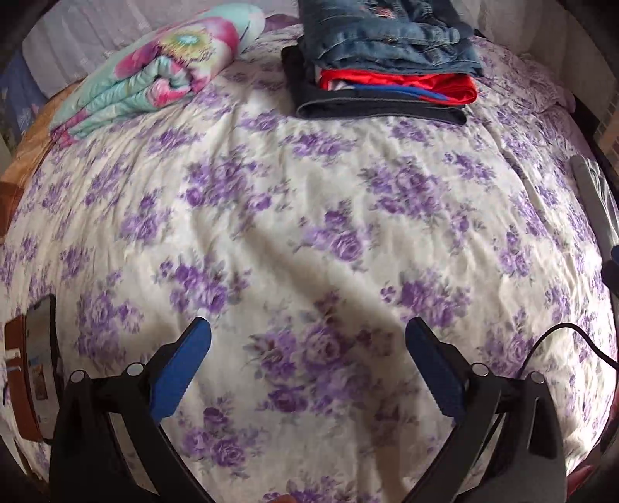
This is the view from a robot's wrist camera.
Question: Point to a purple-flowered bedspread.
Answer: column 310, row 217

